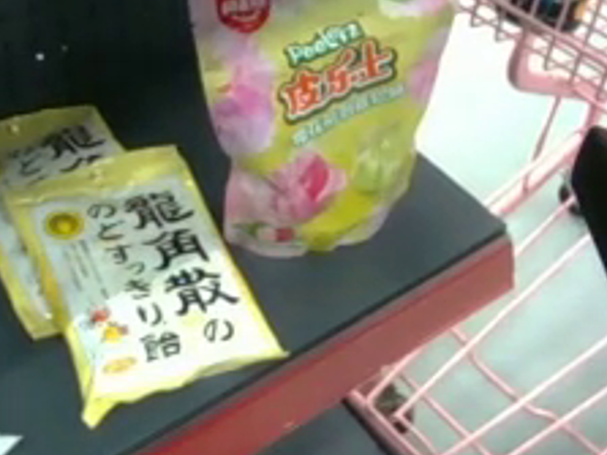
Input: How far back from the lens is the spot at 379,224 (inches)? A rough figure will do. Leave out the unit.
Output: 25
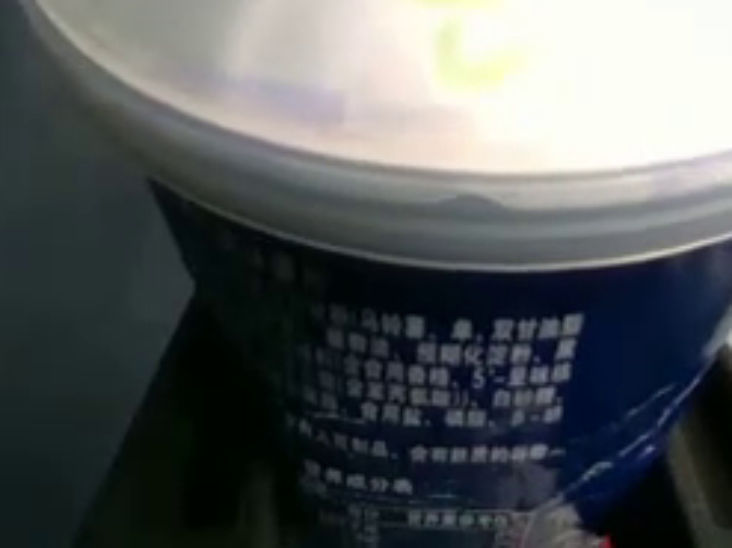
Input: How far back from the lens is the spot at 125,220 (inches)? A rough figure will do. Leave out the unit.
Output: 12
